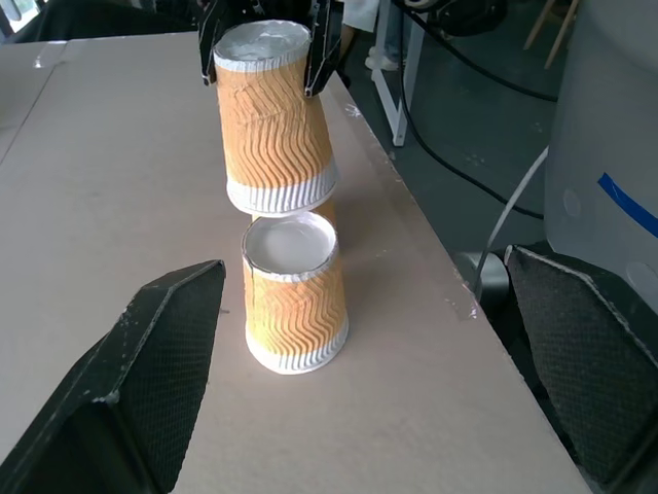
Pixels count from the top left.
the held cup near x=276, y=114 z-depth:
199 mm
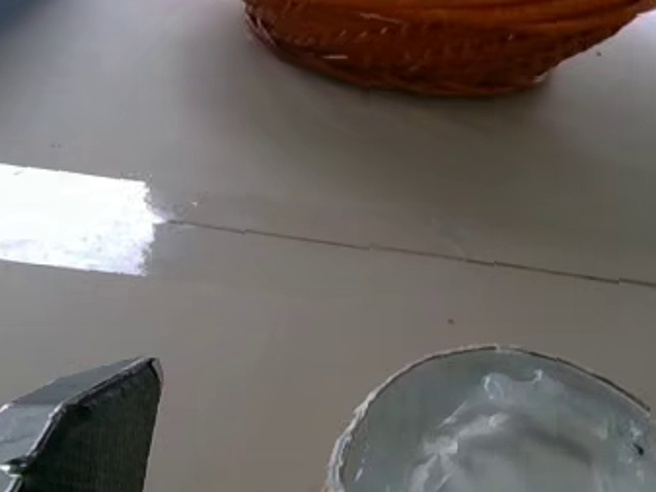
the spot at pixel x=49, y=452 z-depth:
70 mm
